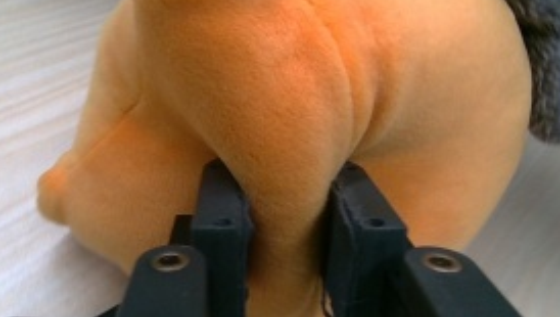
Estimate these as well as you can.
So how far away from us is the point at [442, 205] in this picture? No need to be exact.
approximately 111 millimeters

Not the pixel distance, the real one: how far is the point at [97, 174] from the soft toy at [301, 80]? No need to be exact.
approximately 55 millimeters

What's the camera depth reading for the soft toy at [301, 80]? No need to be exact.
approximately 79 millimeters

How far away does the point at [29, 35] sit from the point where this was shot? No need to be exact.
approximately 202 millimeters

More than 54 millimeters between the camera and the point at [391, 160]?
yes

